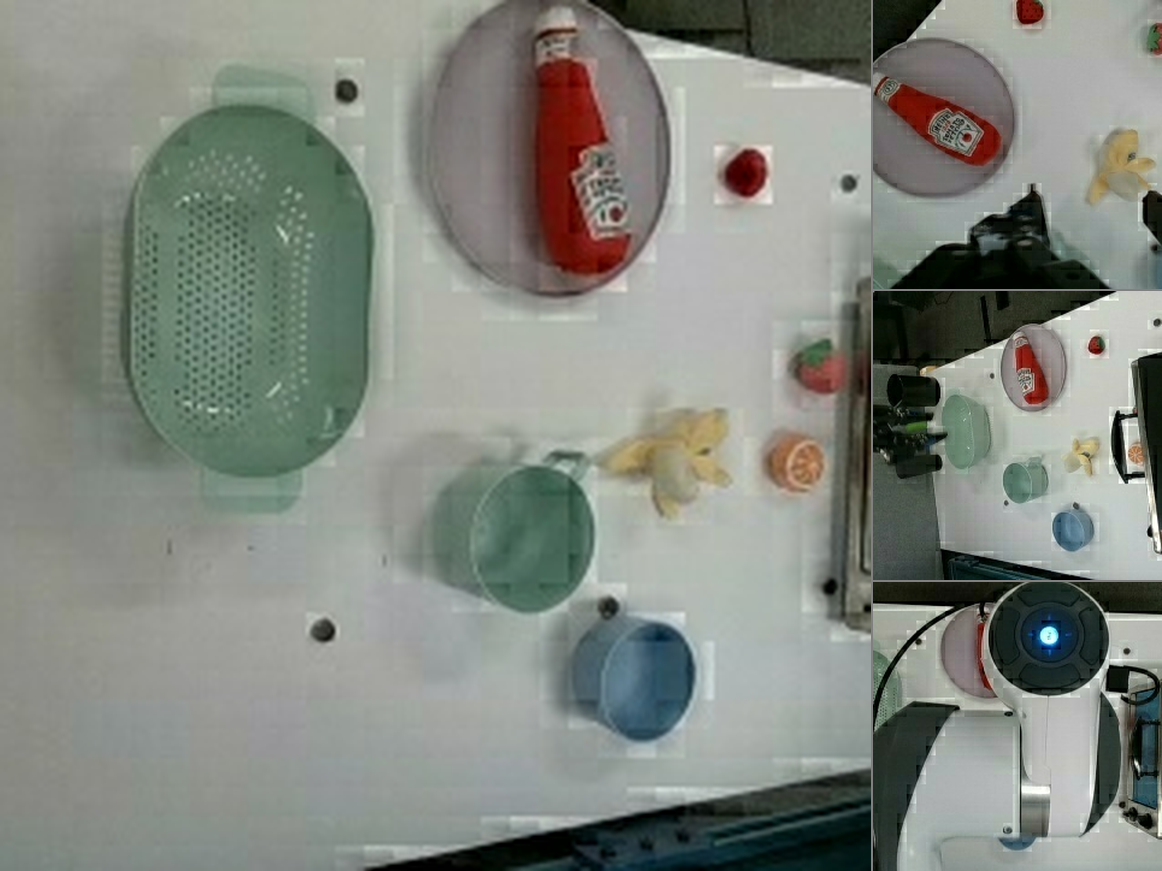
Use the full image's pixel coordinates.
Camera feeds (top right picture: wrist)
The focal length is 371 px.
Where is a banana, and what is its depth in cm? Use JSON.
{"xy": [1121, 168], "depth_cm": 60.3}
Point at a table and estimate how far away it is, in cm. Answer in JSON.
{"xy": [1063, 89], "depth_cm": 60.1}
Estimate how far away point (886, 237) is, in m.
0.59
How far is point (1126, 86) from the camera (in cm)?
60.5
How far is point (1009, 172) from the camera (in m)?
0.59
